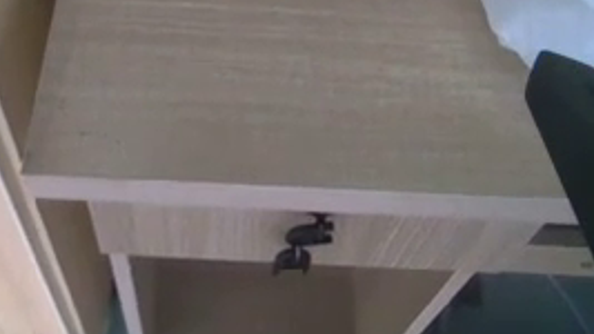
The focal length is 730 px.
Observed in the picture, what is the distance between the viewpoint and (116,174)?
390 mm

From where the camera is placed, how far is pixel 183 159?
40.1 cm

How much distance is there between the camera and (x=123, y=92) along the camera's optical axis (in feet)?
1.367

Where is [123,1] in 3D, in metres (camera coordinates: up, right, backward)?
(0.104, -0.111, -0.451)

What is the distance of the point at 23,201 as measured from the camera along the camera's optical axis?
0.561 metres

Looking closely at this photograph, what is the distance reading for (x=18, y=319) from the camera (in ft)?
2.661

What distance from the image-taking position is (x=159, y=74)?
1.400 ft

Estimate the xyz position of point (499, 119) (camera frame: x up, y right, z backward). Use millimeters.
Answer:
(28, 111, -445)

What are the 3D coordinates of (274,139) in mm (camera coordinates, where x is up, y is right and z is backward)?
(15, -15, -417)

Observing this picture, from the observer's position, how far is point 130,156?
39.7cm

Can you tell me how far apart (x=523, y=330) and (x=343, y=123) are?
2.651ft

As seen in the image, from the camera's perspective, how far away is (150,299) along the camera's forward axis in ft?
2.662

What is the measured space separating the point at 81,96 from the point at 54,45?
1.66 inches

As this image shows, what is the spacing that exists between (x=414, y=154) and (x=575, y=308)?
837 millimetres

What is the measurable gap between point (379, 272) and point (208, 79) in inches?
18.87

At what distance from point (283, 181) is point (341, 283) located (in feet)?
2.014

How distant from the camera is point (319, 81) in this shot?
44.1cm

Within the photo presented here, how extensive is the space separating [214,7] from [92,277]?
50.6 centimetres
